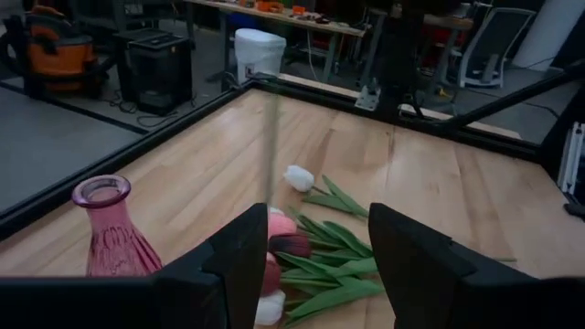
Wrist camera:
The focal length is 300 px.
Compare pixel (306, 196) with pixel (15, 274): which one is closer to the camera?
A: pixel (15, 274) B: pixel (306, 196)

A

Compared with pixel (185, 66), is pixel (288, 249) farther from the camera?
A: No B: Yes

A

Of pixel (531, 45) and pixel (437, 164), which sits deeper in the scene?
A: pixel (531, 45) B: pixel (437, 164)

A

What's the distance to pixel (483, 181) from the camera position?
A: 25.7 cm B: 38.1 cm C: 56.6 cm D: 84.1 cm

C

